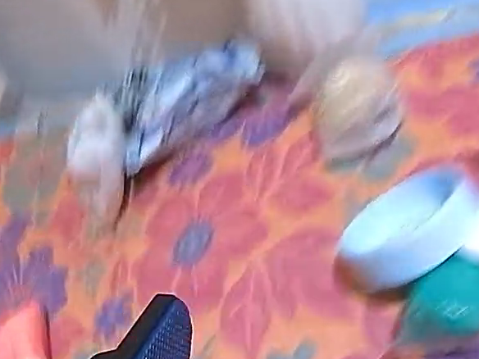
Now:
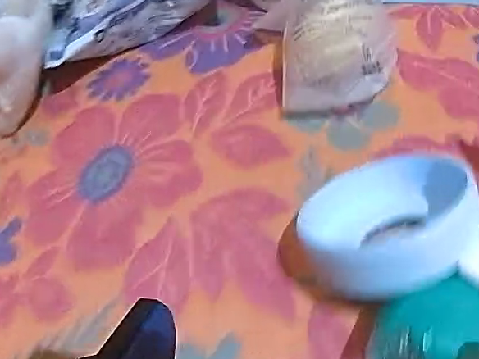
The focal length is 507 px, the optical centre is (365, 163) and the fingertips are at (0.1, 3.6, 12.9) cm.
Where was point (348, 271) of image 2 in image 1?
[375, 270]
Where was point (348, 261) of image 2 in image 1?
[373, 261]
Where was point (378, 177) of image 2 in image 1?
[398, 195]
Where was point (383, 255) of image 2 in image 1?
[396, 251]
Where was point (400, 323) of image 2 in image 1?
[419, 299]
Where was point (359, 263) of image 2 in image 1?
[381, 261]
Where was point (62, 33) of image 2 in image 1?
[134, 141]
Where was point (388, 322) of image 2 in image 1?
[412, 301]
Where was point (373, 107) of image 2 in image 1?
[395, 143]
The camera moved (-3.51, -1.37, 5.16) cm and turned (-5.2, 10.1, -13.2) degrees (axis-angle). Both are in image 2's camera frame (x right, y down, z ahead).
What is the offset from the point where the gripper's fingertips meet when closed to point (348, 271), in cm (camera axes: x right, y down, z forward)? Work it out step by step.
Match in image 1: (375, 270)
Lens distortion: small
Corrected for the turn = (375, 270) rotated by (5.2, -10.1, 13.2) degrees = (267, 213)
Parallax in x = 267 − 348 = -81 px
Pixels from centre = 267 − 365 = -98 px
Depth = (focal length × move right − pixels from centre × move ahead) ÷ parallax = (507 × (-3.51) − (-98) × 5.16) ÷ (-81) = (-1779.57 − (-505.68)) ÷ (-81) = -1273.89 ÷ (-81) = 15.7 cm
Right of the camera = (x − centre x) × depth ÷ focal length = (348 − 365) × 15.7 ÷ 507 = -0.5 cm
Down from the camera = (y − centre y) × depth ÷ focal length = (271 − 163) × 15.7 ÷ 507 = 3.3 cm
From the fingertips = (right, down, depth) − fingertips = (-0.5, 3.3, 15.7) − (0.1, 3.6, 12.9) = (-0.6, -0.3, 2.8) cm
Between the fingers? no
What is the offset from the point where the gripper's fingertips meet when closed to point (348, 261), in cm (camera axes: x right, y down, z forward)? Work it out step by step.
Match in image 1: (373, 261)
Lens distortion: small
Corrected for the turn = (373, 261) rotated by (5.2, -10.1, 13.2) degrees = (267, 204)
Parallax in x = 267 − 348 = -81 px
Pixels from centre = 267 − 365 = -98 px
Depth = (focal length × move right − pixels from centre × move ahead) ÷ parallax = (507 × (-3.51) − (-98) × 5.16) ÷ (-81) = (-1779.57 − (-505.68)) ÷ (-81) = -1273.89 ÷ (-81) = 15.7 cm
Right of the camera = (x − centre x) × depth ÷ focal length = (348 − 365) × 15.7 ÷ 507 = -0.5 cm
Down from the camera = (y − centre y) × depth ÷ focal length = (261 − 163) × 15.7 ÷ 507 = 3.0 cm
From the fingertips = (right, down, depth) − fingertips = (-0.5, 3.0, 15.7) − (0.1, 3.6, 12.9) = (-0.6, -0.6, 2.8) cm
Between the fingers? no
